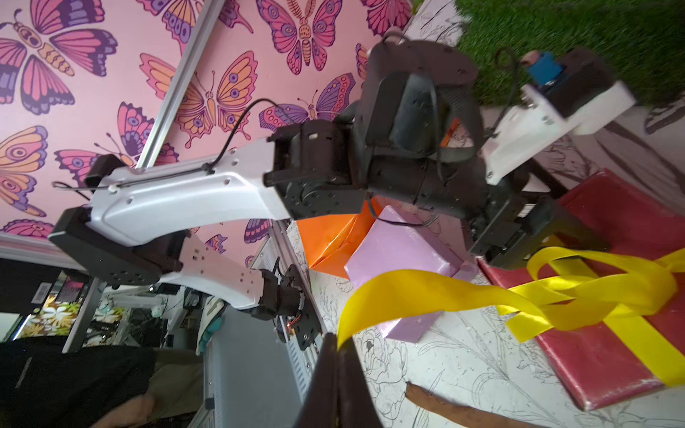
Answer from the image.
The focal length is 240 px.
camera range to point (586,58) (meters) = 0.15
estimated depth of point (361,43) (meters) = 0.68
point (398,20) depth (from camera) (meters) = 0.70
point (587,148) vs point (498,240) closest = point (498,240)
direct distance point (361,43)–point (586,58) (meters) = 0.64
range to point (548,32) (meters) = 0.35
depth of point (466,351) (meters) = 0.31
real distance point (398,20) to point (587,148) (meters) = 0.61
